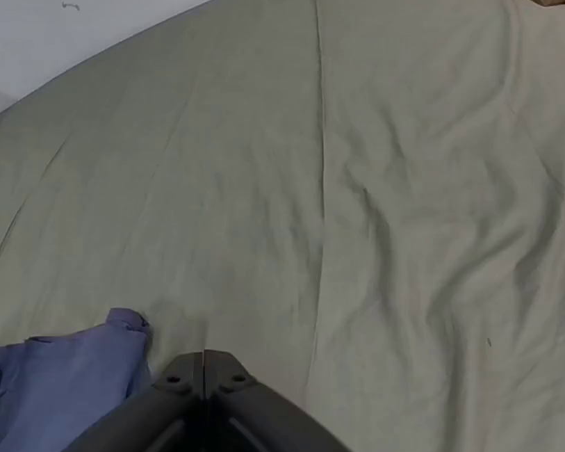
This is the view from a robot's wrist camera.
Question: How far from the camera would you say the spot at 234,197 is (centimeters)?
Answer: 41.6 centimeters.

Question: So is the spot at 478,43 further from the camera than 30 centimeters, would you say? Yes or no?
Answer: Yes.

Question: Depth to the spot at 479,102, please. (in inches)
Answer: 15.7 inches.

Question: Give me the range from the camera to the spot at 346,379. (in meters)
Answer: 0.270 meters.

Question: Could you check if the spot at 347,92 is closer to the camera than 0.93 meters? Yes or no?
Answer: Yes.

